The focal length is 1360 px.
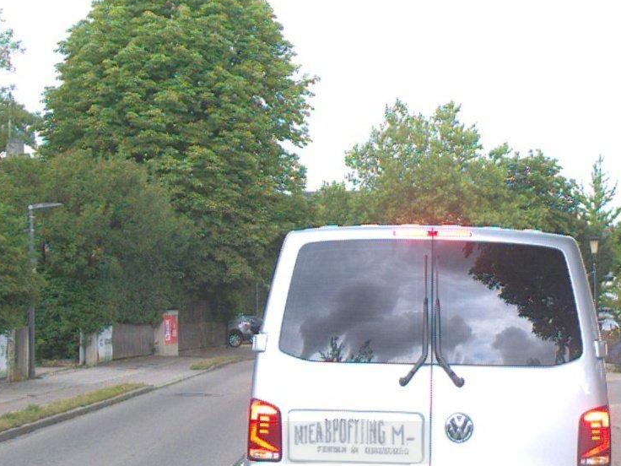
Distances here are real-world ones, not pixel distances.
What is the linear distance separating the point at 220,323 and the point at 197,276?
873cm

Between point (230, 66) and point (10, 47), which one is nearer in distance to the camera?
point (10, 47)

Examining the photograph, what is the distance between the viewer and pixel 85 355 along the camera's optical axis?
3857 centimetres

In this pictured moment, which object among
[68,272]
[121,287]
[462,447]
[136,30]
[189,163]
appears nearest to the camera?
[462,447]

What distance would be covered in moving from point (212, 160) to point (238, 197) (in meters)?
2.02

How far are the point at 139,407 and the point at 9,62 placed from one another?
30673 mm

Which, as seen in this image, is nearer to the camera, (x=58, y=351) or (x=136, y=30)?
(x=58, y=351)

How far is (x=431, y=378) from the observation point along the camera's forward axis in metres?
6.33

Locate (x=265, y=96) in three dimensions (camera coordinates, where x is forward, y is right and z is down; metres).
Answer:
(54.17, -1.74, -5.10)

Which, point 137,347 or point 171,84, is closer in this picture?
point 137,347

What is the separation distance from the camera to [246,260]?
169 ft

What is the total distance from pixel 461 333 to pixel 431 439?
19.7 inches

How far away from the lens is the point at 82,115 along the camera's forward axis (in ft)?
170

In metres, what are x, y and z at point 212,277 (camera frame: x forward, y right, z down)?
(50.90, -3.64, 1.59)

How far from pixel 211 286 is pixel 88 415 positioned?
3048cm

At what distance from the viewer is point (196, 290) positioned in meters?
58.3

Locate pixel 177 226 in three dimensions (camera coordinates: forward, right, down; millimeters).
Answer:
(45591, -4397, -177)

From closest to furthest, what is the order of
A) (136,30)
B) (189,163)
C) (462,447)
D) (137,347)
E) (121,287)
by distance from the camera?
(462,447) < (121,287) < (137,347) < (189,163) < (136,30)

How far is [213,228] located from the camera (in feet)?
163

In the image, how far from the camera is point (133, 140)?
49889 millimetres

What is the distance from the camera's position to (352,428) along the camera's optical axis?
21.0 ft

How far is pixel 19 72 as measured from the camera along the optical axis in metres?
50.3

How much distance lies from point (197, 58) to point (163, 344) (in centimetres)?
1032
